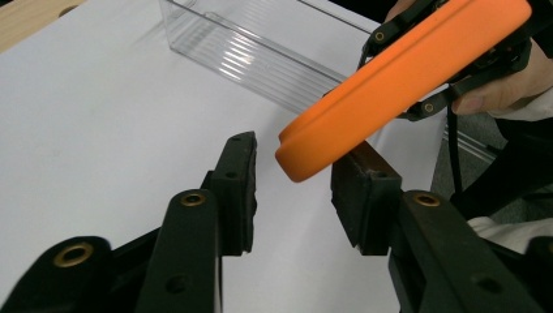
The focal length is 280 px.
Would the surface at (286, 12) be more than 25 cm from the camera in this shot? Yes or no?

yes

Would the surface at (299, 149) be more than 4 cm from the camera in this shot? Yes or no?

yes

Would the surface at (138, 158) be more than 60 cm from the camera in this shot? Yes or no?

no

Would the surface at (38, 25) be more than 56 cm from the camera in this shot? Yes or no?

no

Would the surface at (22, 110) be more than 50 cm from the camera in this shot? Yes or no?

no

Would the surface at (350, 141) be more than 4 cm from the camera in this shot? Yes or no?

yes

